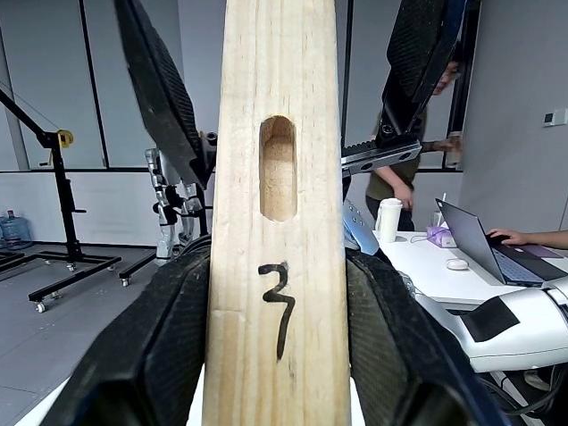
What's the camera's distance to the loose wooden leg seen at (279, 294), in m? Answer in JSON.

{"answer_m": 0.076}

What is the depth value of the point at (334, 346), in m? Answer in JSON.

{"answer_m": 0.072}

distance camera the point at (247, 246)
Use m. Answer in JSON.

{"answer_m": 0.081}

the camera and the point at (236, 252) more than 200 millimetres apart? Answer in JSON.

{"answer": false}

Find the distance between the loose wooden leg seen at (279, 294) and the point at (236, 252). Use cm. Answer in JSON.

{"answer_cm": 1.8}

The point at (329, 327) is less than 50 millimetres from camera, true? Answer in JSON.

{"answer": false}

